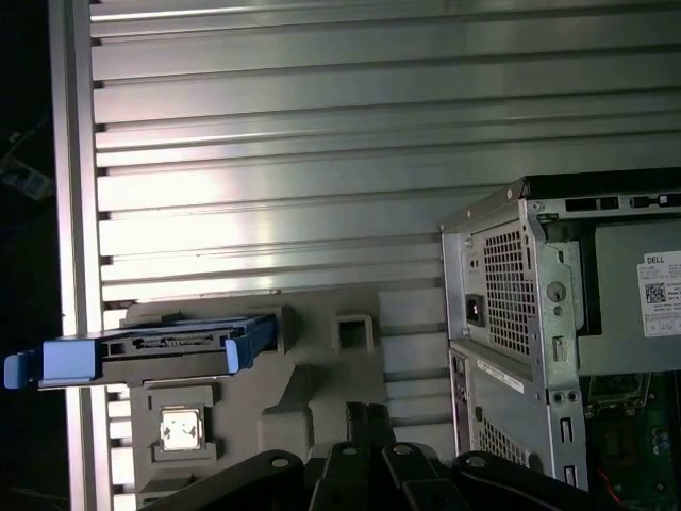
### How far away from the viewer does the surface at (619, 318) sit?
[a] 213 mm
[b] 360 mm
a

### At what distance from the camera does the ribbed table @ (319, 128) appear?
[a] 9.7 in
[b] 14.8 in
b

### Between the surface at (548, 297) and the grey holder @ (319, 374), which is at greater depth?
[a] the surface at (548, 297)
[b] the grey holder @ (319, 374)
b

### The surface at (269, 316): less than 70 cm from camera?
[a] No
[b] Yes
b

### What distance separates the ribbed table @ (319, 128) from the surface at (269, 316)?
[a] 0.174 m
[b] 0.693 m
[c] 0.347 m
a

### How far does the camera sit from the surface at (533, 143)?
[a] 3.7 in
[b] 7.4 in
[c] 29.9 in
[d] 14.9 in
d

